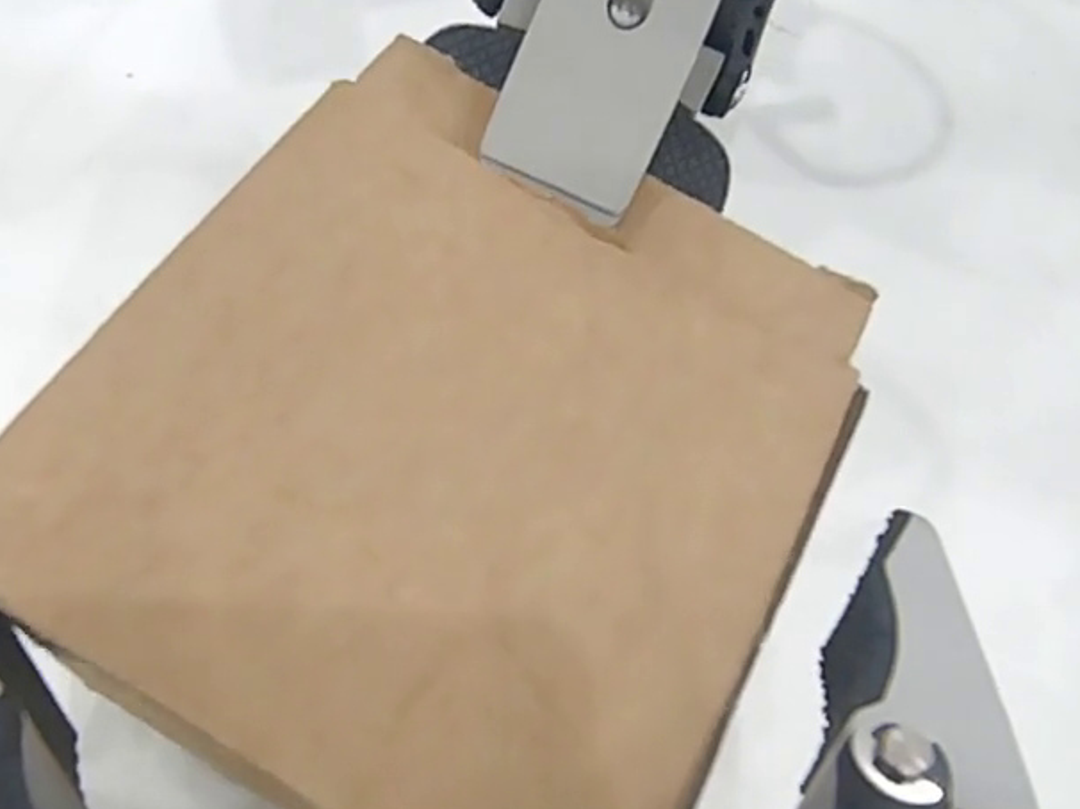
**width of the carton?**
That'd be about 8.6 cm.

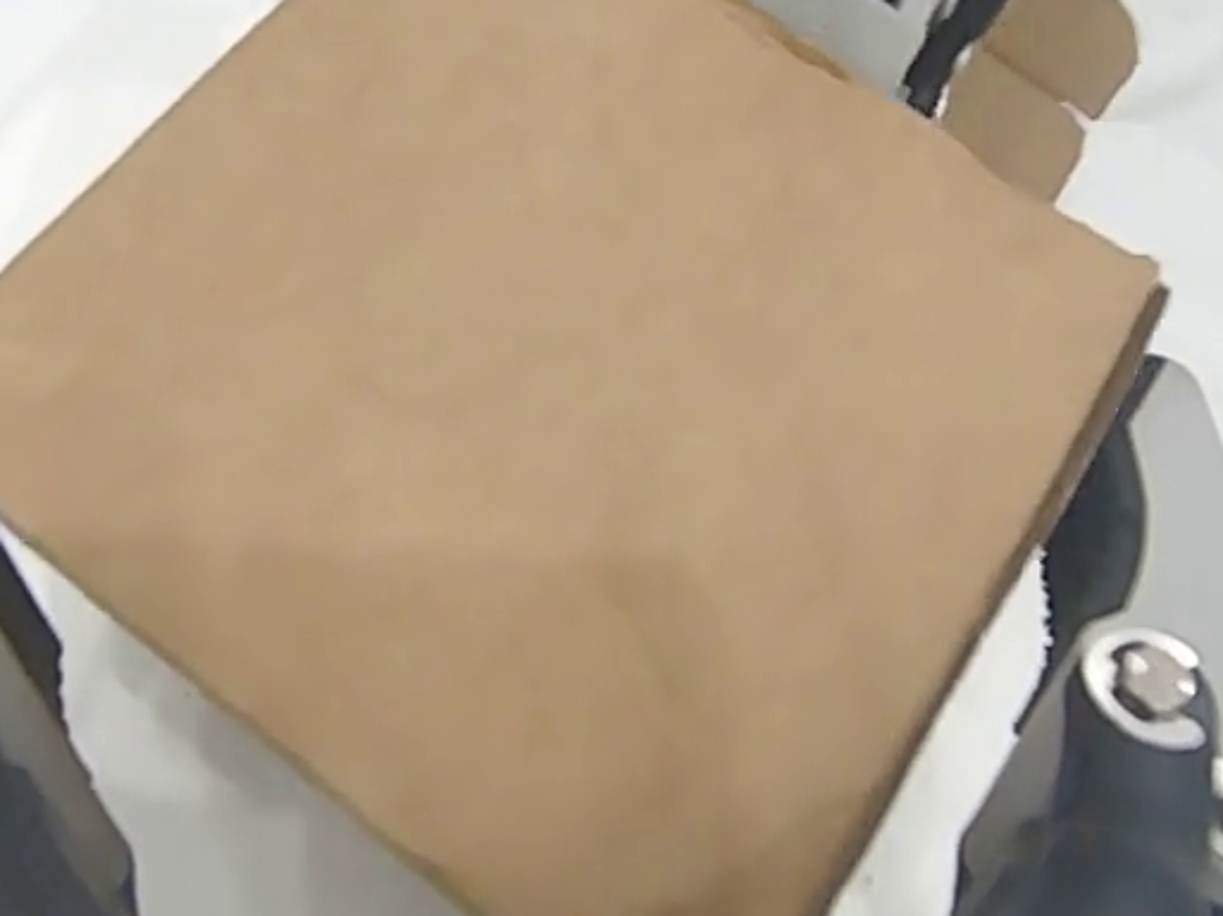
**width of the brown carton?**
That'd be about 8.4 cm.

